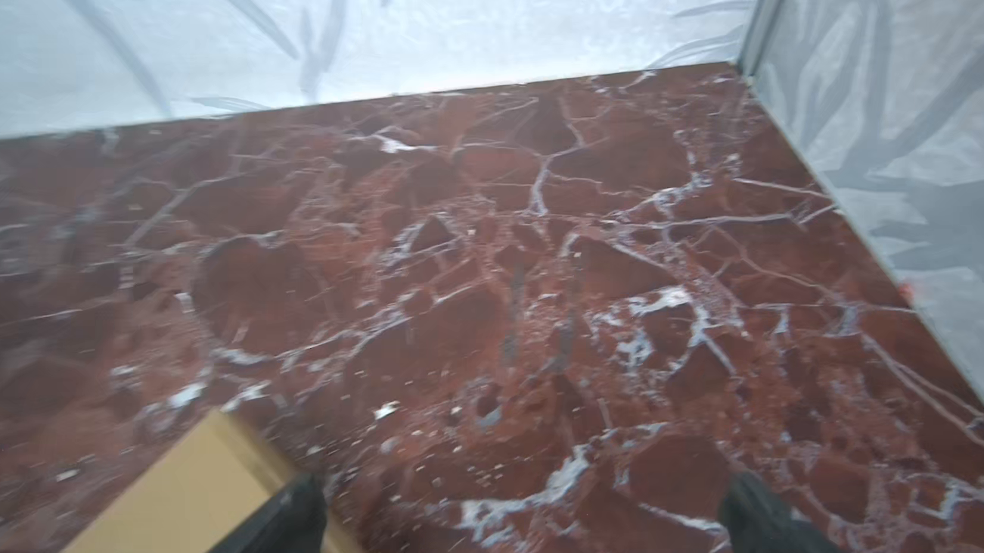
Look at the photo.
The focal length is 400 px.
**Question:** lateral delta fingertips to the cardboard box seen at (217, 475)
Report lengths in centimeters.
**Answer:** 17.0 cm left

**Question:** Could you estimate how far the cardboard box seen at (217, 475) is from the camera (centimeters)?
**Answer:** 22.4 cm

